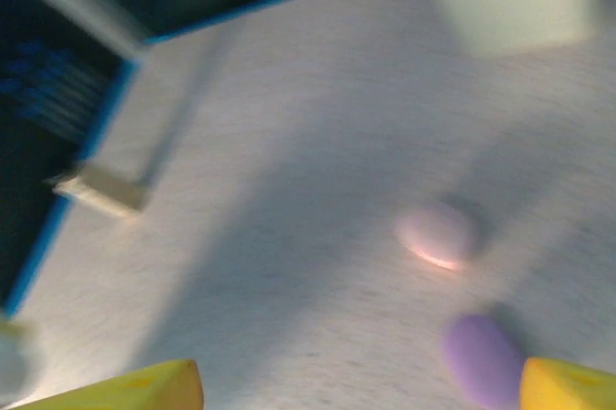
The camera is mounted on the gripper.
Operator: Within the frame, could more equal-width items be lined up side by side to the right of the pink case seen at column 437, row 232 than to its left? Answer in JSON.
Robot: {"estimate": "no"}
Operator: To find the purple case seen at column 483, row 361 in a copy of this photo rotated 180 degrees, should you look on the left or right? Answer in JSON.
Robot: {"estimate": "left"}
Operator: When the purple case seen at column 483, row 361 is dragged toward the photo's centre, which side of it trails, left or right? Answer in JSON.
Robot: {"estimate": "right"}
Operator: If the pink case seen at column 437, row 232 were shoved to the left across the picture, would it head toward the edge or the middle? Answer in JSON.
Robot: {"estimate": "the middle"}
